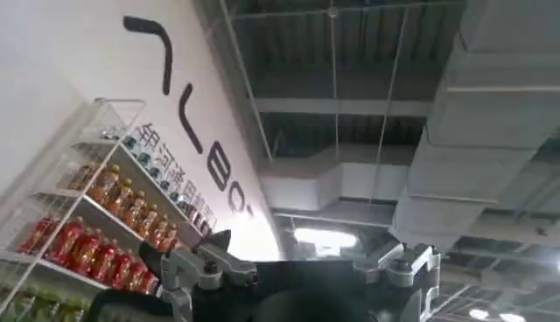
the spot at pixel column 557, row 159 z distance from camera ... 942 mm
